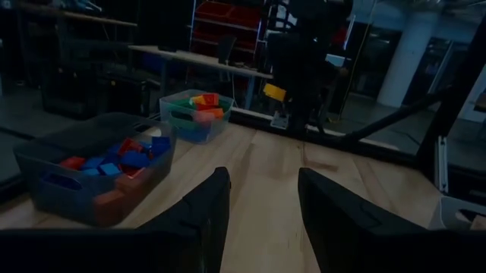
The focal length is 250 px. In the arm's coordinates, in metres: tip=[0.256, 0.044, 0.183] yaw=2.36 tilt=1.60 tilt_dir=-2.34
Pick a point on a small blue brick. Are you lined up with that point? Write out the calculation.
Small blue brick: pixel (110, 170)
Where the gripper would land if it went straight down: below the picture
Gap right in the picture: about -0.185 m
Gap up in the picture: about 0.225 m
Picture right, in the arm's axes = (cos(yaw), sin(yaw)) = (cos(2.36), sin(2.36)) = (-0.710, 0.704)
Picture up, in the arm's axes = (-sin(yaw), cos(yaw)) = (-0.704, -0.710)
Move = gap right * picture right + gap up * picture up = -0.185 * (-0.710, 0.704) + 0.225 * (-0.704, -0.710) = (-0.027, -0.290) m
Goal = tip + move = (0.256, 0.044) + (-0.027, -0.290) = (0.229, -0.246) m
Length of the move = sqrt((-0.027)^2 + (-0.290)^2) = 0.291 m
Lined up (within 0.02 m)? 0.291 >= 0.02, so no
